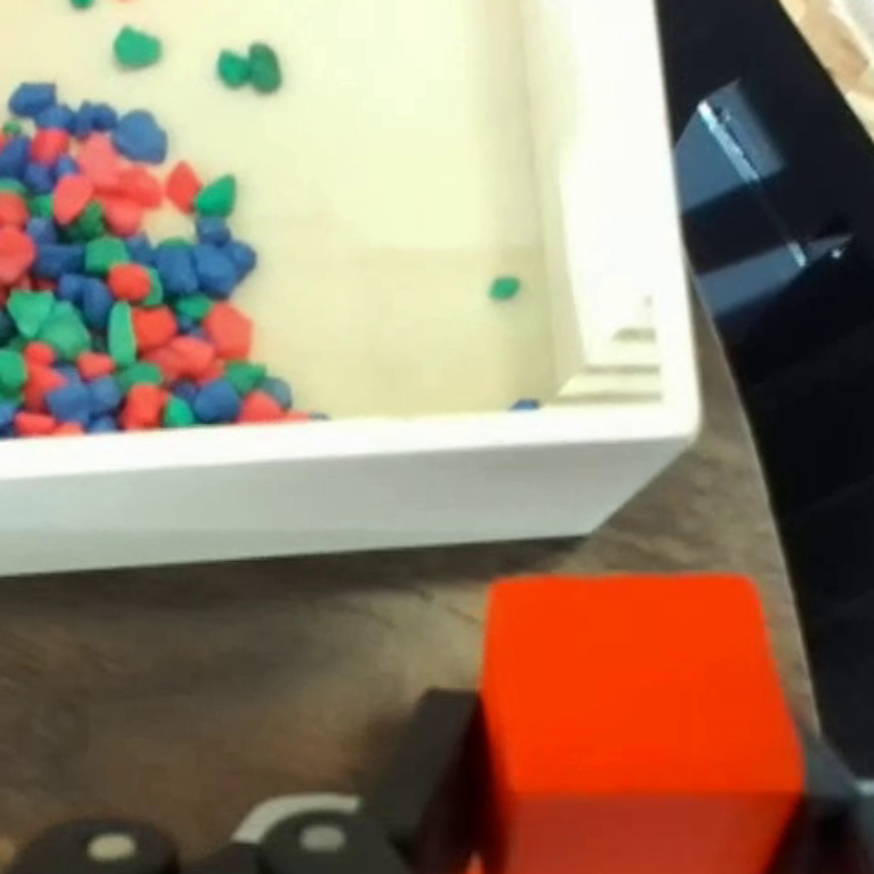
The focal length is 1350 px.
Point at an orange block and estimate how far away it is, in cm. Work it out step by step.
Pixel: (644, 753)
Endpoints: (493, 800), (787, 822)
Size in pixels = sqrt((787 - 493)^2 + (822 - 800)^2) = 295 px
True size: about 3.2 cm
Depth = focal length * true size / size in pixels = 1350 * 3.2 / 295 = 14.6 cm
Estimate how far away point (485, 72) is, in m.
0.24
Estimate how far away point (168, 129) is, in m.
0.23
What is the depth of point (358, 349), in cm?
23.0
